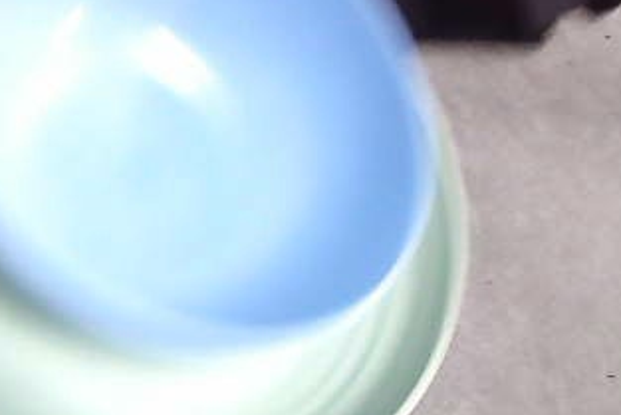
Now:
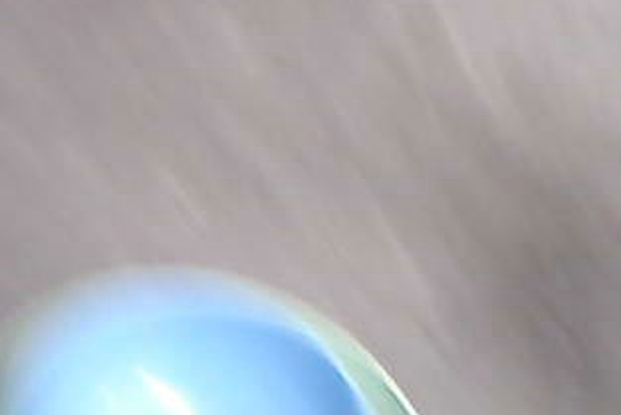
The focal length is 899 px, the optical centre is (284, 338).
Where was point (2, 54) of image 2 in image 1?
out of view
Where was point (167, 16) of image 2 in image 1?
out of view
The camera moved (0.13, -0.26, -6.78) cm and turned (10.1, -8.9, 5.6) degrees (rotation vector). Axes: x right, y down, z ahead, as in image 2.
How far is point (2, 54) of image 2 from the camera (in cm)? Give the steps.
In image 1: out of view, so can't triangulate
Depth ≈ 56.7 cm
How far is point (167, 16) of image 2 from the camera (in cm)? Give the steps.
In image 1: out of view, so can't triangulate
Depth ≈ 63.0 cm
